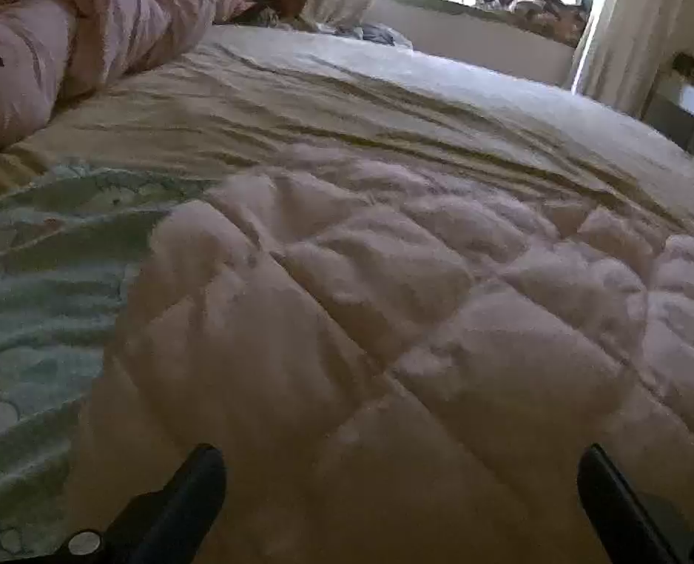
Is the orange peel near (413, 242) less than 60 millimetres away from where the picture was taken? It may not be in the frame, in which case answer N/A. N/A
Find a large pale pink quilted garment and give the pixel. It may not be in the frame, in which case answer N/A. (437, 360)
